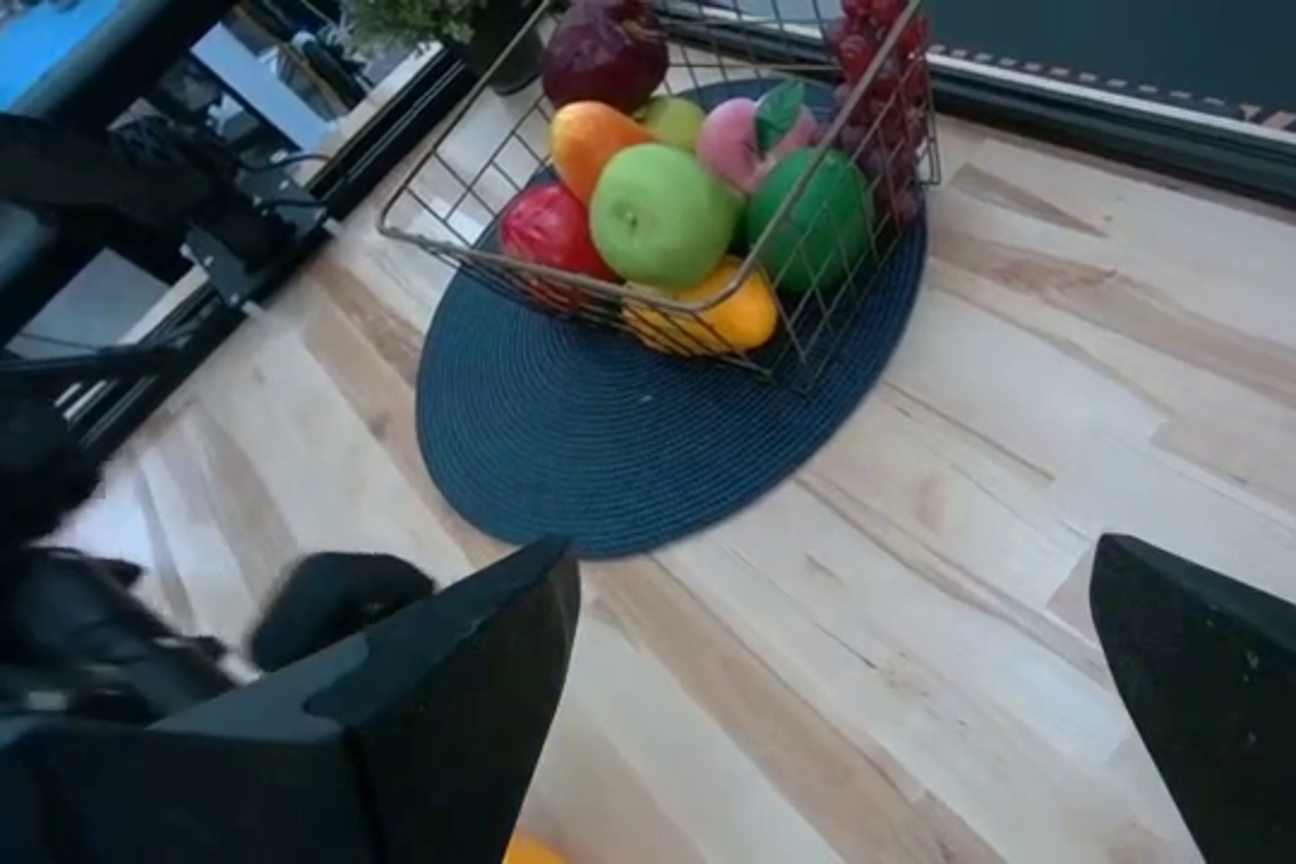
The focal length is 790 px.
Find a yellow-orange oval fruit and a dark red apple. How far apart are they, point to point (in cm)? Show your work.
Yellow-orange oval fruit: at (596, 130), depth ≈ 42.8 cm
Dark red apple: at (606, 51), depth ≈ 46.7 cm
Difference in the image plane ≈ 6.3 cm
Depth difference = 46.7 − 42.8 = 3.9 cm
Straight-line distance = √(difference in the image plane² + depth difference²) = √(6.3² + 3.9²) = 7.4 cm
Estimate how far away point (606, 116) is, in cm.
43.1
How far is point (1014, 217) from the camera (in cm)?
42.3
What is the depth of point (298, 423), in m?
0.615
